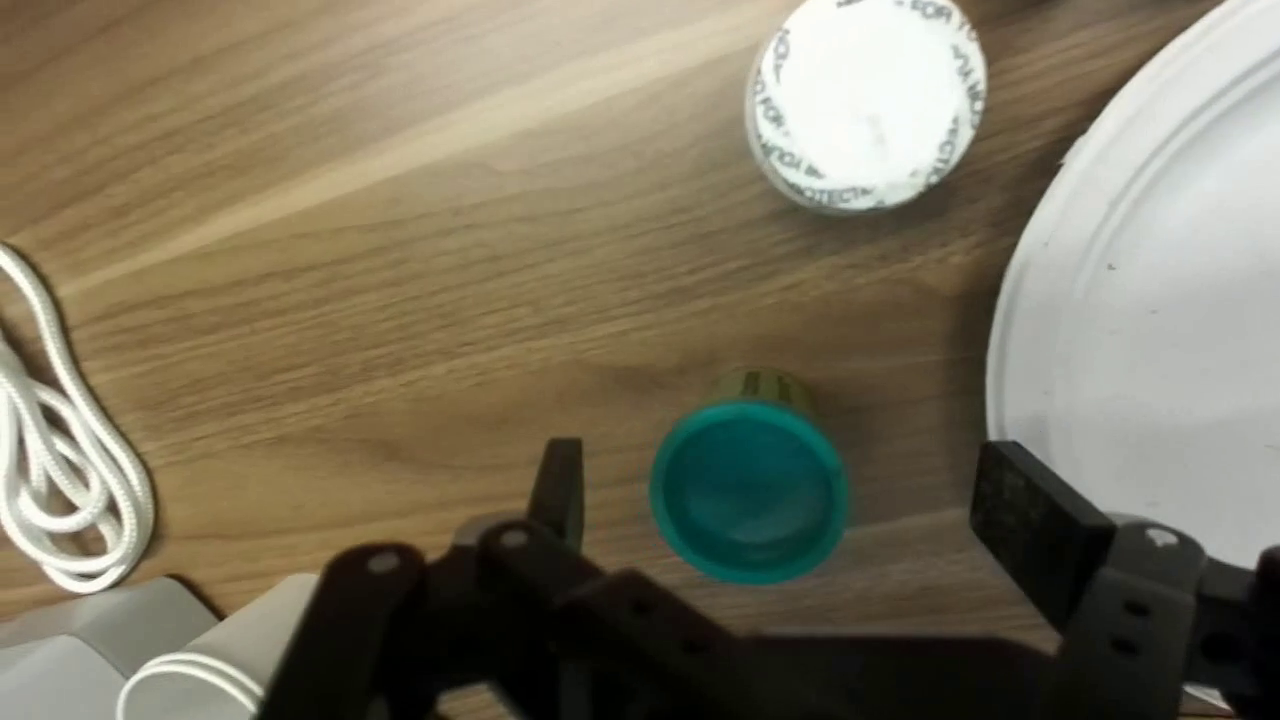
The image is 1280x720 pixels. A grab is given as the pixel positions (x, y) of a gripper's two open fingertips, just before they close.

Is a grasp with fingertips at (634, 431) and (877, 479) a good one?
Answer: Yes

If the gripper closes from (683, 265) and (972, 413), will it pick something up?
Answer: No

